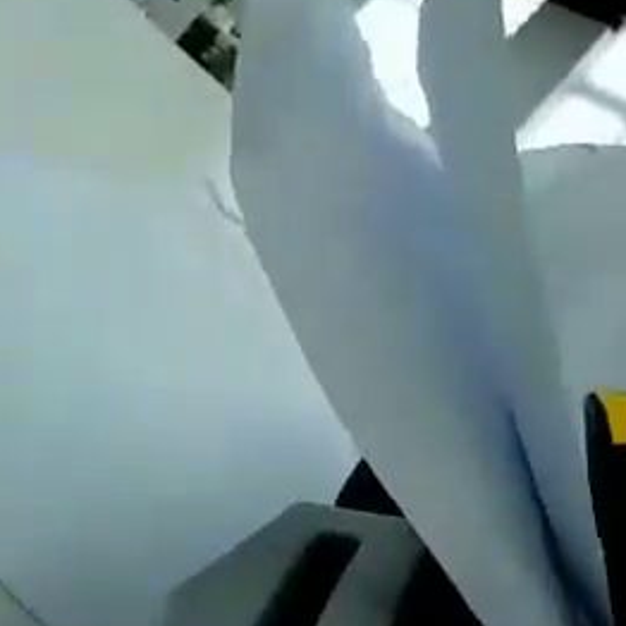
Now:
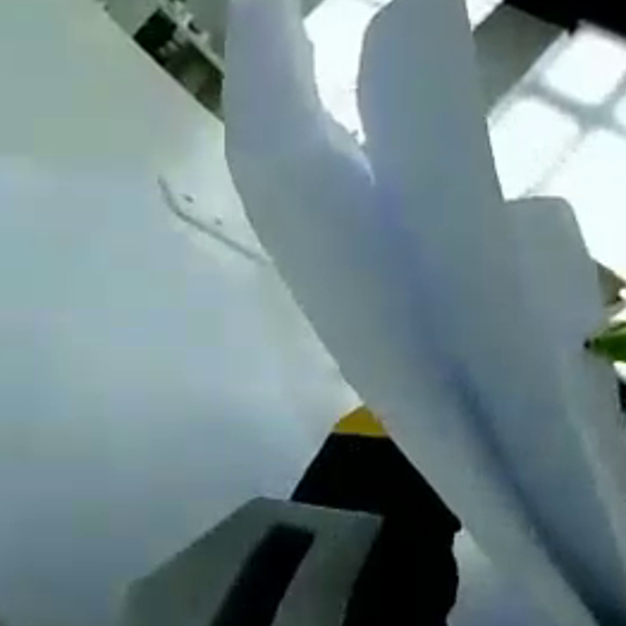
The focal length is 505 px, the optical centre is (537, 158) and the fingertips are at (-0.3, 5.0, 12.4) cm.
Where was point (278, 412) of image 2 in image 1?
[321, 417]
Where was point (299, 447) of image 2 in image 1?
[343, 451]
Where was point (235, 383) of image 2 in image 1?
[278, 390]
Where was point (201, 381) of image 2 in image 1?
[246, 386]
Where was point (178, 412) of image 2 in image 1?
[223, 419]
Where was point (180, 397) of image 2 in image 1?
[225, 404]
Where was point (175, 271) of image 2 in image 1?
[218, 276]
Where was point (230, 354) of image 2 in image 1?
[275, 359]
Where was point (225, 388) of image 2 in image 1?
[268, 395]
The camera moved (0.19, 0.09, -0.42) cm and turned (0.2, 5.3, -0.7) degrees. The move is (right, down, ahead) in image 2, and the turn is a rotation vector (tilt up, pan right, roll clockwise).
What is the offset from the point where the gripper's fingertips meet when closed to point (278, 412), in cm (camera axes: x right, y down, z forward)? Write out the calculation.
In image 1: (321, 417)
Lens distortion: too large to triangulate
Depth by eye ≈ 19.5 cm
Right of the camera ≈ -12.4 cm
Down from the camera ≈ 12.1 cm
Offset = (right, down, depth) - fingertips = (-12.4, 12.1, 19.5) - (-0.3, 5.0, 12.4) = (-12.1, 7.1, 7.1) cm
Between the fingers? no
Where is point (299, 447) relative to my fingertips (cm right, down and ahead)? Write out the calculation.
In image 1: (343, 451)
Lens distortion: too large to triangulate
Depth by eye ≈ 18.1 cm
Right of the camera ≈ -10.7 cm
Down from the camera ≈ 13.1 cm
Offset = (right, down, depth) - fingertips = (-10.7, 13.1, 18.1) - (-0.3, 5.0, 12.4) = (-10.4, 8.1, 5.7) cm
Between the fingers? no
